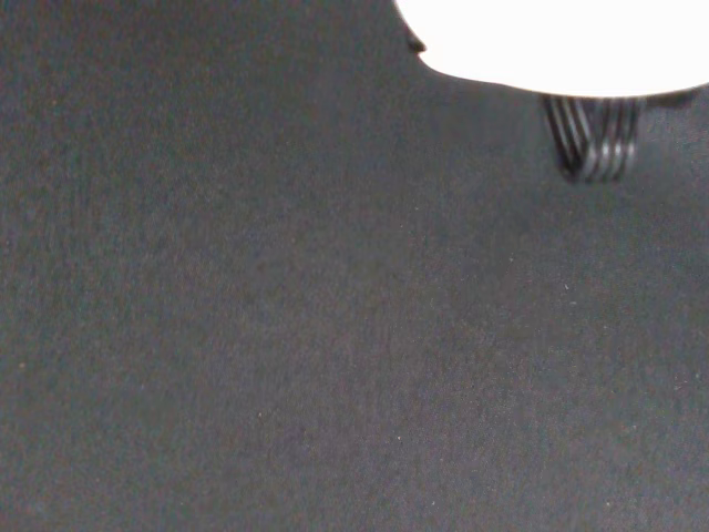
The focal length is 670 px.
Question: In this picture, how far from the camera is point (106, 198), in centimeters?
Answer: 23.1cm

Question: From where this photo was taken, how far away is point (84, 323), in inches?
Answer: 9.5in

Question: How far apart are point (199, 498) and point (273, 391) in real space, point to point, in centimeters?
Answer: 5.1cm

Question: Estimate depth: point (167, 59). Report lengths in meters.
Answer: 0.221m

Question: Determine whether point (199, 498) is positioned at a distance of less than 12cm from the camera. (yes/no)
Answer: No

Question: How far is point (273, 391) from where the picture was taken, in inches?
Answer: 9.8in

